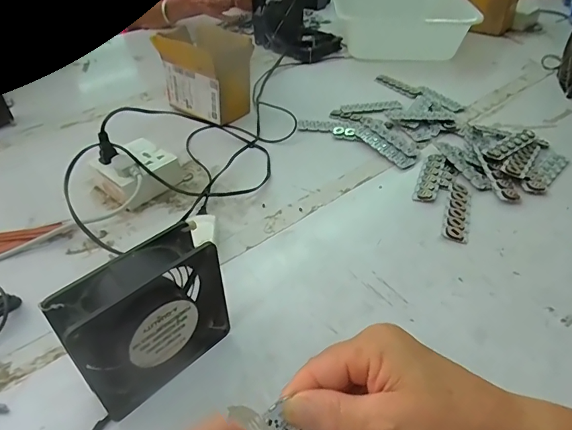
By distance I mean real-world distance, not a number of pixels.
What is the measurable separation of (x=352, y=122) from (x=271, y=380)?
1.515 ft

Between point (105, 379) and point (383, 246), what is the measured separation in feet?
1.016

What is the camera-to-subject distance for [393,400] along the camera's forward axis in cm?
21.2

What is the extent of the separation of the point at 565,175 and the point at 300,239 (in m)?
0.379

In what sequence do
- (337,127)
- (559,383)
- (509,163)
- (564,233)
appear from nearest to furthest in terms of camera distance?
(559,383)
(564,233)
(509,163)
(337,127)

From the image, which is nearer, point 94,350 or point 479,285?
point 94,350

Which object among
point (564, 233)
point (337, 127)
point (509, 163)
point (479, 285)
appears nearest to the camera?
point (479, 285)

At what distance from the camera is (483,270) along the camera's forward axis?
44.7 centimetres

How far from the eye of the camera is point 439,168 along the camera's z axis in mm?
585

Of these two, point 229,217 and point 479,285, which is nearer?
point 479,285

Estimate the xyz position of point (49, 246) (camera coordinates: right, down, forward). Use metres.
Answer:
(-0.274, 0.036, 0.486)

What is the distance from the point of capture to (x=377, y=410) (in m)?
0.213

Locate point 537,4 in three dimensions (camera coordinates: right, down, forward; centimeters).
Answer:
(68.6, -57.4, 114.5)

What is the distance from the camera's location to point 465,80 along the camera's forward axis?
86.1cm

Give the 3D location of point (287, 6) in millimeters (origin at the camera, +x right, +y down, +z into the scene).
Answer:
(2, -471, 948)

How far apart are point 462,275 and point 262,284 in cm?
21.1

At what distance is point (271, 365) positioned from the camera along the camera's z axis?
1.214 feet

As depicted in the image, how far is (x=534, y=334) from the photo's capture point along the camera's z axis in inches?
15.28

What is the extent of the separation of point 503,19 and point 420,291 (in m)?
0.880

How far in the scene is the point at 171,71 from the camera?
0.699 meters

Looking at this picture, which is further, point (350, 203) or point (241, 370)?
point (350, 203)

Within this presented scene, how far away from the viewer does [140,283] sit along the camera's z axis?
30.4 centimetres

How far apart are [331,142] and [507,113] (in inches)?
12.13
